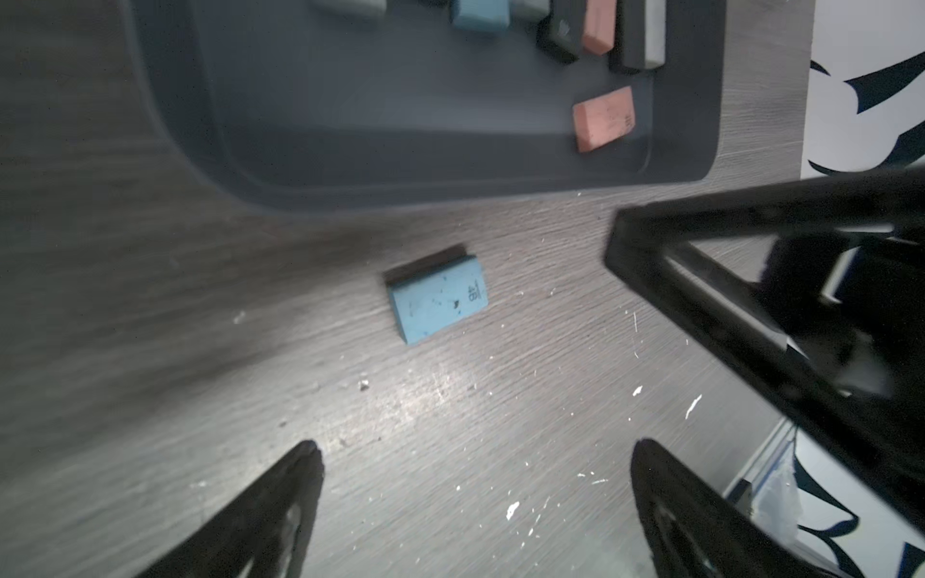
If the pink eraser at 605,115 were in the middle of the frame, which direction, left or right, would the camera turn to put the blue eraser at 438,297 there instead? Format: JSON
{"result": "left"}
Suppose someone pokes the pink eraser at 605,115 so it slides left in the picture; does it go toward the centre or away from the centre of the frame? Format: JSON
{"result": "toward the centre"}
